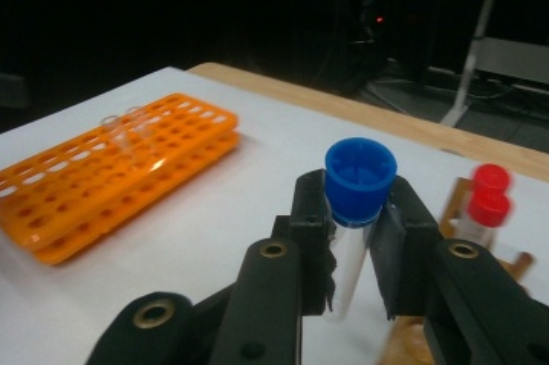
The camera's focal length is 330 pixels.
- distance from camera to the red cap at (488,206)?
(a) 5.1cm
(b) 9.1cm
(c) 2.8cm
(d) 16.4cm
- d
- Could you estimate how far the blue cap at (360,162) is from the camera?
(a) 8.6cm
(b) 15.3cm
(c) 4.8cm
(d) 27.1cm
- a
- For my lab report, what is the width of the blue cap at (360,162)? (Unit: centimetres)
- 1.5cm
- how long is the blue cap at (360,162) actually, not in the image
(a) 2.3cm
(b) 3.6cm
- a
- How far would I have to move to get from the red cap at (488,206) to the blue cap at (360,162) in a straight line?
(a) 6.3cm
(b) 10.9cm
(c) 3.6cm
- b
